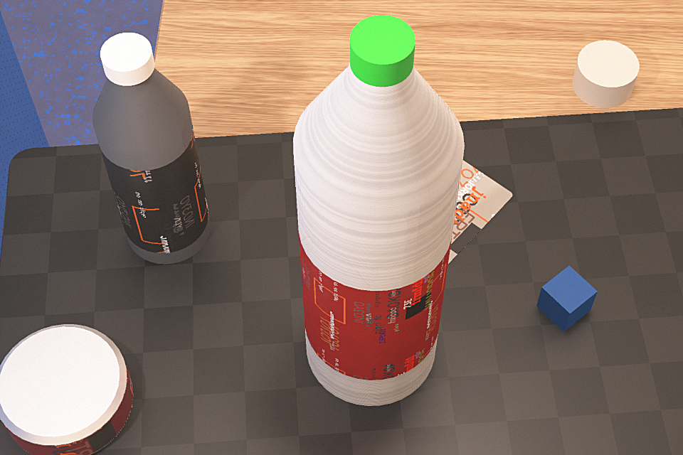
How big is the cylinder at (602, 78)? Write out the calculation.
Actual size ≈ 5.4 cm
Edge pixels: (594, 106), (615, 41)
Size in pixels = √((615 - 594)² + (106 - 41)²) = 68 px
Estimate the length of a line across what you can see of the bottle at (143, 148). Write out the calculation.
Actual size ≈ 5.9 cm
Edge pixels: (102, 157), (194, 138)
Size in pixels = √((194 - 102)² + (157 - 138)²) = 94 px
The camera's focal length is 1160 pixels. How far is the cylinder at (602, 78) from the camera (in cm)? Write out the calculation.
Depth = focal length × actual size / size in pixels = 1160 × 5.4 / 68 = 92.1 cm
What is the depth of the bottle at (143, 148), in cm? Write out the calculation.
Depth = focal length × actual size / size in pixels = 1160 × 5.9 / 94 = 72.8 cm
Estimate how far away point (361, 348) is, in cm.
70.0
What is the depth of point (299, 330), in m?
0.80
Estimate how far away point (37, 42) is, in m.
2.10
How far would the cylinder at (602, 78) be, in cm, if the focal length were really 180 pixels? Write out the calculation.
Depth = focal length × actual size / size in pixels = 180 × 5.4 / 68 = 14.3 cm
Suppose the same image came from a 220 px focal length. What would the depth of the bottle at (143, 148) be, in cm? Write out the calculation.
Depth = focal length × actual size / size in pixels = 220 × 5.9 / 94 = 13.8 cm
